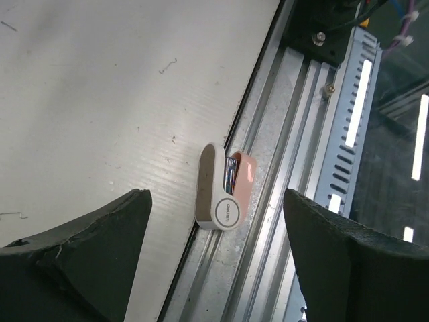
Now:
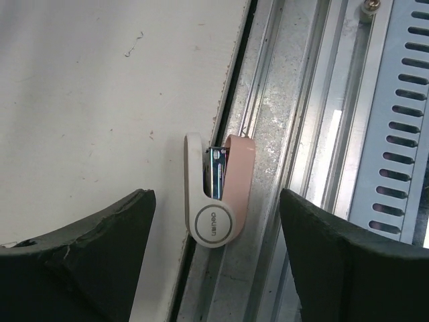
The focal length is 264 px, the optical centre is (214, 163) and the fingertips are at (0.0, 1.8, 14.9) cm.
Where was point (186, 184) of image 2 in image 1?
[204, 181]
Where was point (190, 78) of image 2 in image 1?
[209, 103]
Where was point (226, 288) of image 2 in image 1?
[217, 272]
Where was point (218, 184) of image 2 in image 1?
[229, 184]
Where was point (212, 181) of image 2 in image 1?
[225, 181]
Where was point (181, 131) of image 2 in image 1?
[199, 142]
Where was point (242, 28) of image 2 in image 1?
[249, 79]
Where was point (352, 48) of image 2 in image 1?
[317, 112]
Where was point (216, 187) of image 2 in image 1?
[228, 186]
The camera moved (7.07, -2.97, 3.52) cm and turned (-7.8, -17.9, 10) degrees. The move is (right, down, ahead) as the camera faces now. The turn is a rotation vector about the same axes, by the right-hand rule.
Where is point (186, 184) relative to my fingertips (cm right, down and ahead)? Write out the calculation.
Same point in image 1: (204, 181)
Lens distortion: small
With the camera's turn undone = (204, 181) rotated by (7.8, 17.9, -10) degrees = (288, 139)
Parallax in x = 288 - 186 = 102 px
Pixels from centre = 288 - 214 = 74 px
Depth = (focal length * move right - pixels from centre * move ahead) / parallax = (264 * 7.07 - 74 * 3.52) / 102 = (1866.48 - 260.48) / 102 = 1606 / 102 = 15.7 cm
Right of the camera = (x - centre x) * depth / focal length = (186 - 214) * 15.7 / 264 = -1.7 cm
Down from the camera = (y - centre y) * depth / focal length = (184 - 163) * 15.7 / 264 = 1.2 cm
From the fingertips = (right, down, depth) - fingertips = (-1.7, 1.2, 15.7) - (0.0, 1.8, 14.9) = (-1.7, -0.6, 0.8) cm
Between the fingers? maybe
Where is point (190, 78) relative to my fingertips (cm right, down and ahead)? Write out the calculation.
Same point in image 1: (209, 103)
Lens distortion: small
With the camera's turn undone = (209, 103) rotated by (7.8, 17.9, -10) degrees = (280, 55)
Parallax in x = 280 - 190 = 90 px
Pixels from centre = 280 - 214 = 66 px
Depth = (focal length * move right - pixels from centre * move ahead) / parallax = (264 * 7.07 - 66 * 3.52) / 90 = (1866.48 - 232.32) / 90 = 1634.16 / 90 = 18.2 cm
Right of the camera = (x - centre x) * depth / focal length = (190 - 214) * 18.2 / 264 = -1.7 cm
Down from the camera = (y - centre y) * depth / focal length = (78 - 163) * 18.2 / 264 = -5.9 cm
From the fingertips = (right, down, depth) - fingertips = (-1.7, -5.9, 18.2) - (0.0, 1.8, 14.9) = (-1.7, -7.7, 3.3) cm
Between the fingers? no
